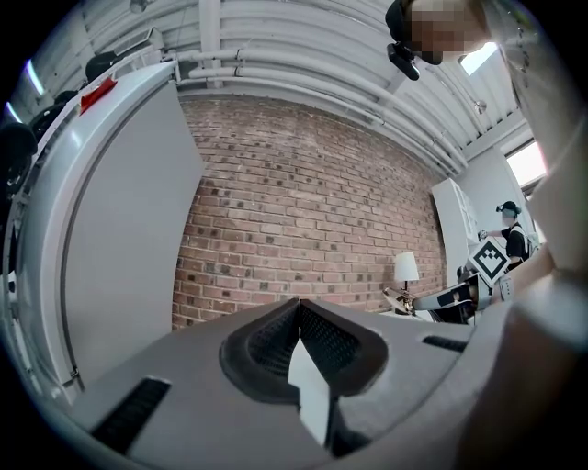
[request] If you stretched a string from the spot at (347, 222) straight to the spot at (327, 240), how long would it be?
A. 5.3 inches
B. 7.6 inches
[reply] B.
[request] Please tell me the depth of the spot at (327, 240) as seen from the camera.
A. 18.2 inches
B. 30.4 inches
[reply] B.
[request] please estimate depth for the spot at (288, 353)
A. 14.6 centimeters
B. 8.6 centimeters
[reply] B.
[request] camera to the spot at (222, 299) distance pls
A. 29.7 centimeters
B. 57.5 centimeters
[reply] B.
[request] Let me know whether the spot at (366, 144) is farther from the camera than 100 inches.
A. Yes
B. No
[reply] B.
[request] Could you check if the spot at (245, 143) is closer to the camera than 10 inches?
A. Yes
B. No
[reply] B.
